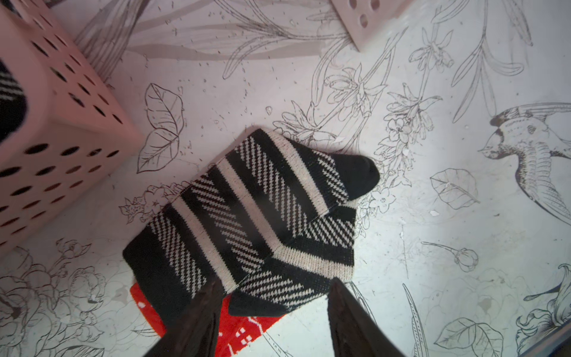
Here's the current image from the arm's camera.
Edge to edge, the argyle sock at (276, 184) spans 7.4 cm.
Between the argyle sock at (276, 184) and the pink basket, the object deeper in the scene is the argyle sock.
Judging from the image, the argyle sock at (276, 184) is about 16.0 cm long.
